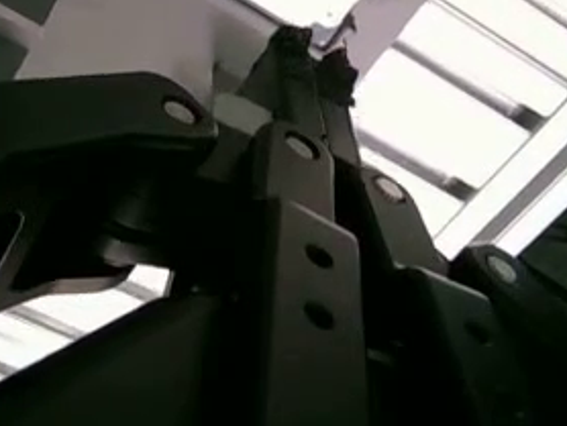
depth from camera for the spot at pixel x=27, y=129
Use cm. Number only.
9.5
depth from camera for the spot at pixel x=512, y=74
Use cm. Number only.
30.7
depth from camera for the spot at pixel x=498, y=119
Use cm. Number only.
31.8
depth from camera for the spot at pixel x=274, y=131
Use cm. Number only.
12.1
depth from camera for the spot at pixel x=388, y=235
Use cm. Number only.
11.6
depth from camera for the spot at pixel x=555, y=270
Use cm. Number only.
135.1
